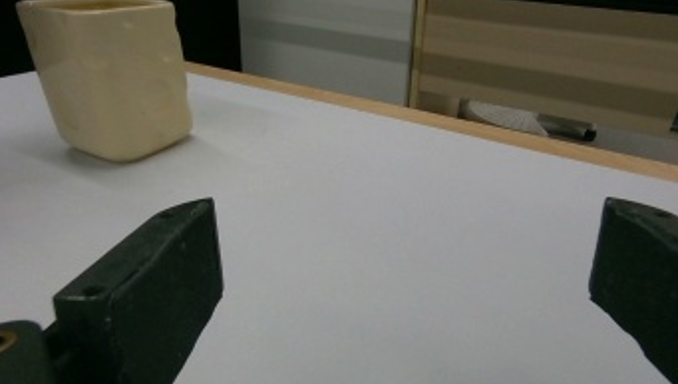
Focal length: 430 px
### Which has the lower depth value, the table at <396, 251> or point <515, 335>?
point <515, 335>

### Point to the cup, then give the depth in m.
<108, 72>, 0.302 metres

### How far is point <102, 287> to point <462, 190> in m? Just the number.
0.276

### Which object lies further away from the lens, point <595, 86> or point <169, 42>?
point <595, 86>

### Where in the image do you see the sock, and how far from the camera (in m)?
not in this picture

